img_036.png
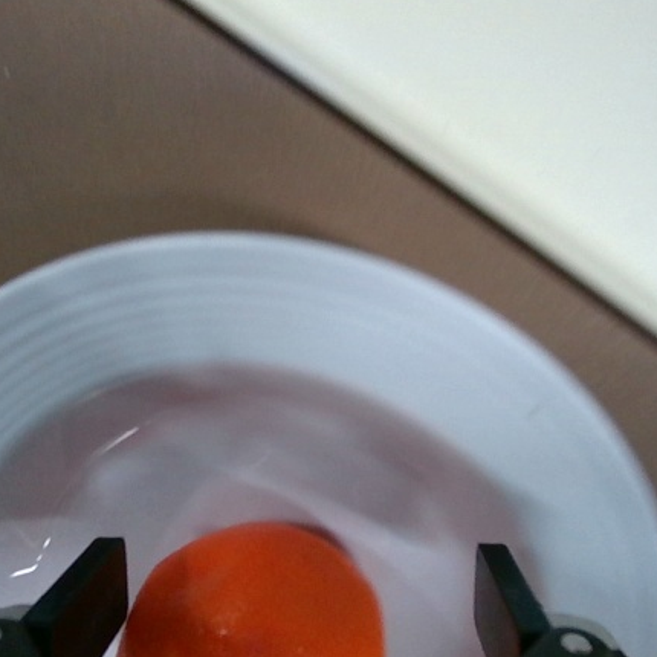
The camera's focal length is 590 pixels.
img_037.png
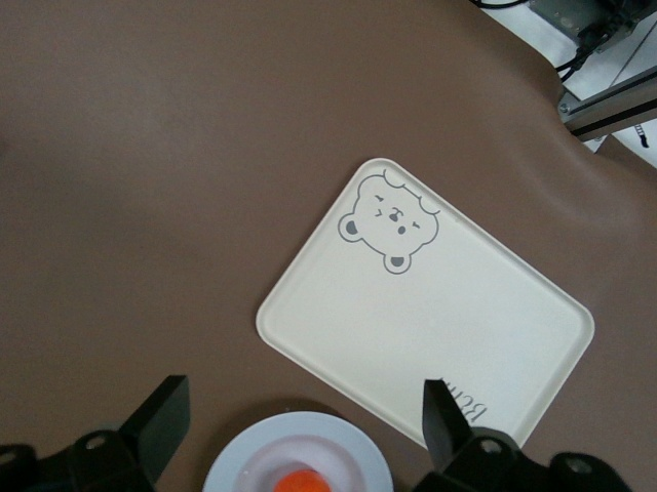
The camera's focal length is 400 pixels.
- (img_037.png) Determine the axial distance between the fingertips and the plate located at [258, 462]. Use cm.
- 28.0 centimetres
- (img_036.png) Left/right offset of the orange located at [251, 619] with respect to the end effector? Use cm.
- left: 0.9 centimetres
